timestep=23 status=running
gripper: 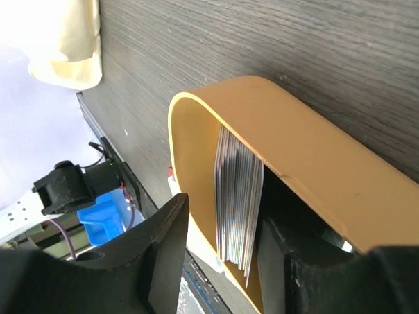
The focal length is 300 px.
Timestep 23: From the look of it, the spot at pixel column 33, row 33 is 13.6 in from the camera.
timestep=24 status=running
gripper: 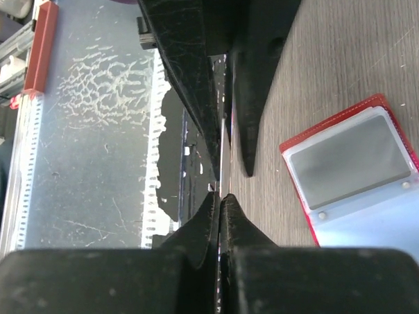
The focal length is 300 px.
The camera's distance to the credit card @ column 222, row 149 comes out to 6.3 in.
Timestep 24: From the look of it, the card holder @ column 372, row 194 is 9.2 in from the camera.
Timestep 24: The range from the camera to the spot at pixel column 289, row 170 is 11.0 in.
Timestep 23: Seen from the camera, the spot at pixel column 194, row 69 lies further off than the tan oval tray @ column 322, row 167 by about 4.5 in.
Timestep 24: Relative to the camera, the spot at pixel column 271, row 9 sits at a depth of 4.5 in.
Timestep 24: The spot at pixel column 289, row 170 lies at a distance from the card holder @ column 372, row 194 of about 2.9 in.
